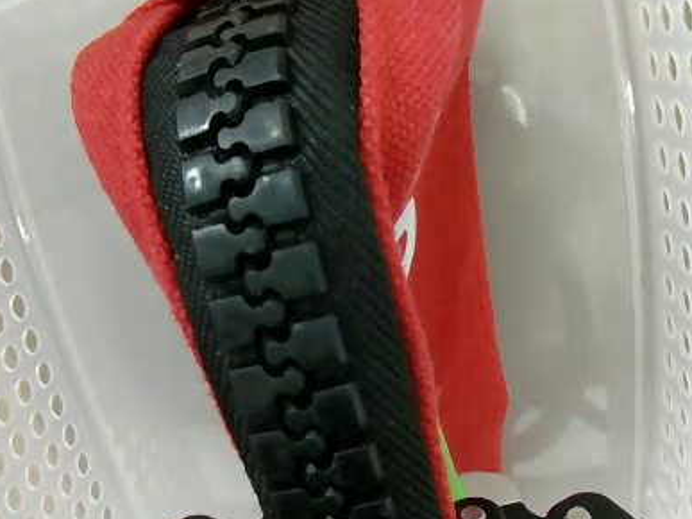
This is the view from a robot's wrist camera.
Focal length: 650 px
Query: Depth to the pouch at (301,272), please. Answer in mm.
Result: 65
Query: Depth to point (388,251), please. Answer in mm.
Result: 68
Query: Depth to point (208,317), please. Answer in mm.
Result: 67
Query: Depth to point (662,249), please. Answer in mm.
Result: 167
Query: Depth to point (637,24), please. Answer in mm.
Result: 150
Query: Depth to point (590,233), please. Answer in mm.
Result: 174
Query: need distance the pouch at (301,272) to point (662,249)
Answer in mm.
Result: 138
